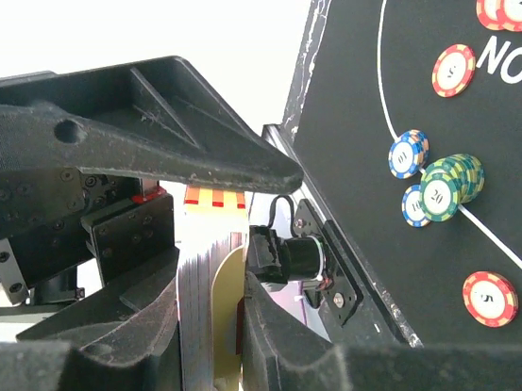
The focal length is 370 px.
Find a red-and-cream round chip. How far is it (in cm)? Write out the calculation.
Position in the image: (489, 296)
Opposite edges: (477, 271), (503, 324)
Size in pixels = sqrt((503 - 477)^2 + (324 - 271)^2) = 59 px
Physical size ≈ 4.1 cm
Depth = focal length * physical size / size in pixels = 370 * 4.1 / 59 = 25.7 cm
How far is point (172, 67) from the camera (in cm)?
15.9
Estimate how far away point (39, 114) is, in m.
0.114
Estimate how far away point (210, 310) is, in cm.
11.1
